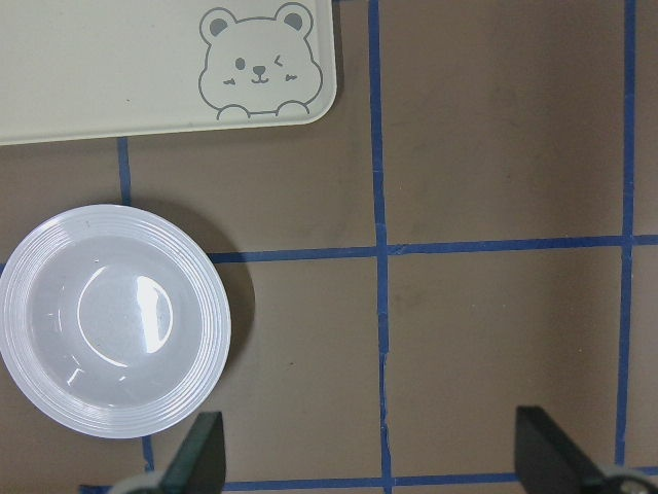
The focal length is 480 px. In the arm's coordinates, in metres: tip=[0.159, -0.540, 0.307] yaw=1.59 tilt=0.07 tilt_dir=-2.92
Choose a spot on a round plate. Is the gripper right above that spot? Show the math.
Round plate: pixel (210, 340)
Going straight down, the gripper lands at: (349, 291)
Error right in the picture ≈ -0.133 m
Error up in the picture ≈ -0.039 m
Picture right, in the arm's axes = (cos(yaw), sin(yaw)) = (cos(1.59), sin(1.59)) = (-0.019, 1.000)
Picture up, in the arm's axes = (-sin(yaw), cos(yaw)) = (-1.000, -0.019)
Move = error right · picture right + error up · picture up = -0.133 · (-0.019, 1.000) + (-0.039) · (-1.000, -0.019) = (0.042, -0.132) m
Target = tip + move = (0.159, -0.540) + (0.042, -0.132) = (0.201, -0.672) m
Length of the move = √(0.042² + (-0.132)²) = 0.139 m
Lined up (within 0.02 m)? 0.139 ≥ 0.02, so no
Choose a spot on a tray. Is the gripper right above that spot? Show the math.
Tray: pixel (123, 61)
Going straight down, the gripper lands at: (349, 291)
Error right in the picture ≈ -0.205 m
Error up in the picture ≈ 0.224 m
Picture right, in the arm's axes = (cos(yaw), sin(yaw)) = (cos(1.59), sin(1.59)) = (-0.019, 1.000)
Picture up, in the arm's axes = (-sin(yaw), cos(yaw)) = (-1.000, -0.019)
Move = error right · picture right + error up · picture up = -0.205 · (-0.019, 1.000) + 0.224 · (-1.000, -0.019) = (-0.220, -0.209) m
Target = tip + move = (0.159, -0.540) + (-0.220, -0.209) = (-0.061, -0.749) m
Length of the move = √((-0.220)² + (-0.209)²) = 0.303 m
Lined up (within 0.02 m)? 0.303 ≥ 0.02, so no
